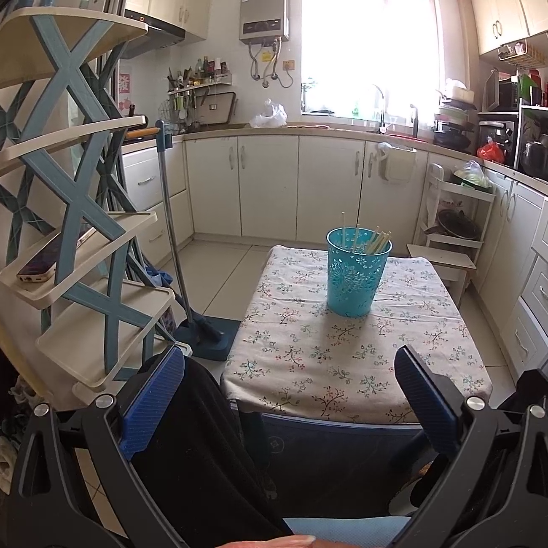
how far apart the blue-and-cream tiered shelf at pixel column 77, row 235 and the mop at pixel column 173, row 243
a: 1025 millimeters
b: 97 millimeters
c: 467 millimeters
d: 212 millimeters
c
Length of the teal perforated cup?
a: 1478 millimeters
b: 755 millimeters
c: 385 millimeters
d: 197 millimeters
d
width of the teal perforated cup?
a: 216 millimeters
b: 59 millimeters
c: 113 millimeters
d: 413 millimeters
c
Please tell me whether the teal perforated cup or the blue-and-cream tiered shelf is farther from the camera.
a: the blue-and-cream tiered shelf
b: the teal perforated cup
b
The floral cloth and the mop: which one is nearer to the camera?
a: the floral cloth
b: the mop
a
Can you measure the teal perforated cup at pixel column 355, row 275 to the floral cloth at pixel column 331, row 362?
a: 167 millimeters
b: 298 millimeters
a
